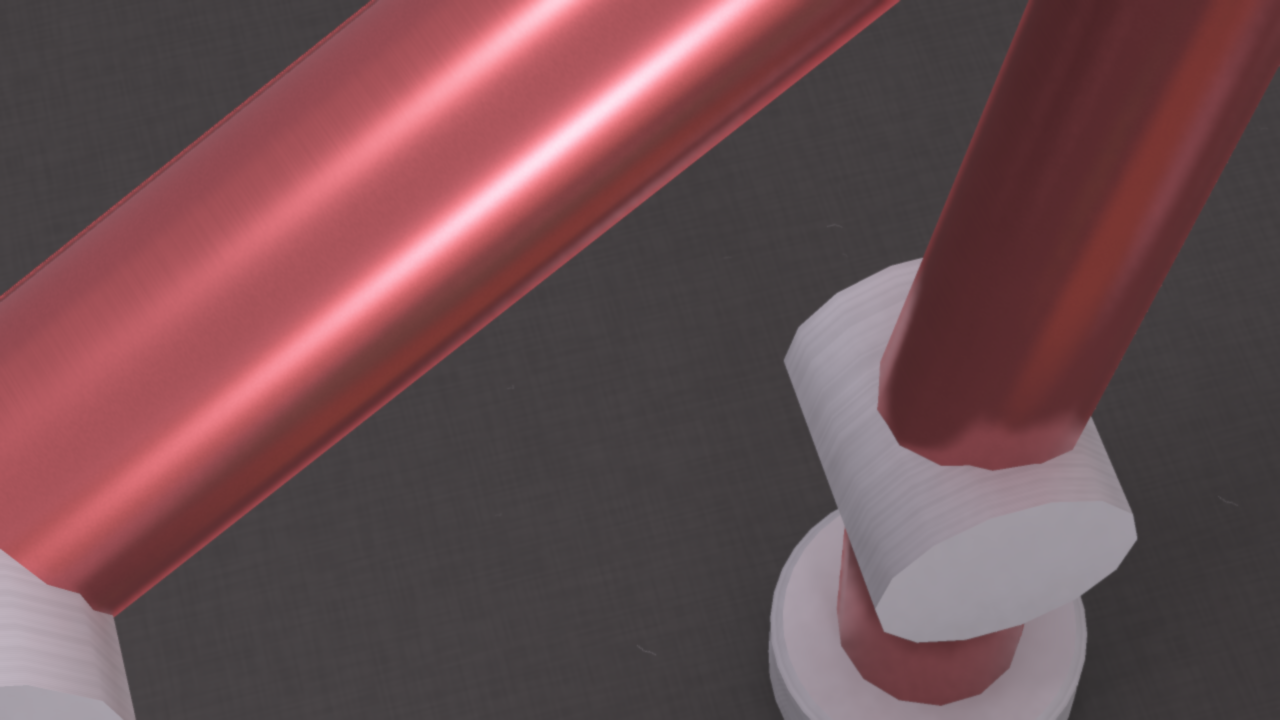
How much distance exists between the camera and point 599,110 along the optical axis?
1.713 ft

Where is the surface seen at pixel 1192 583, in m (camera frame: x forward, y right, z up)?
(1.007, 0.192, -0.078)

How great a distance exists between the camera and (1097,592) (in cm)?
100.5

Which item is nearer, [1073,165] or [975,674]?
[1073,165]

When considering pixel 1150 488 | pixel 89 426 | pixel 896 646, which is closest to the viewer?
pixel 89 426

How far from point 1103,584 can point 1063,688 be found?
0.223 feet

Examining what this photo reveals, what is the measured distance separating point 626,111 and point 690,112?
0.013 meters

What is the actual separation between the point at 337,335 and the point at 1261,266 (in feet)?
2.019

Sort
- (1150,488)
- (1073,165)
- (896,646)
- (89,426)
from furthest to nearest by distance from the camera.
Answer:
(1150,488), (896,646), (1073,165), (89,426)

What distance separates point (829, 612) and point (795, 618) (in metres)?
0.012

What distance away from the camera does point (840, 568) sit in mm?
939

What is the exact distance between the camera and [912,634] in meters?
0.857

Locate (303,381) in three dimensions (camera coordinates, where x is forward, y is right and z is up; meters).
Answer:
(0.530, -0.062, -0.004)

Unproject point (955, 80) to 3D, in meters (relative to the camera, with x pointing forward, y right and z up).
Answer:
(1.118, 0.122, 0.108)

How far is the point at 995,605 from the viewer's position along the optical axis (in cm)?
85.6

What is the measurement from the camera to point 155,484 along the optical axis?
1.743 feet

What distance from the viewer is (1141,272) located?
0.736m

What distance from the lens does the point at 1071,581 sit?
0.857 metres

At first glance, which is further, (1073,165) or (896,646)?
(896,646)

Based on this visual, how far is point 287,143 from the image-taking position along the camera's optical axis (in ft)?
1.727

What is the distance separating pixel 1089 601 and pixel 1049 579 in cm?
15.8

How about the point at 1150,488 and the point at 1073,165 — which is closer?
the point at 1073,165

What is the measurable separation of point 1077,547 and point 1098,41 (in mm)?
211
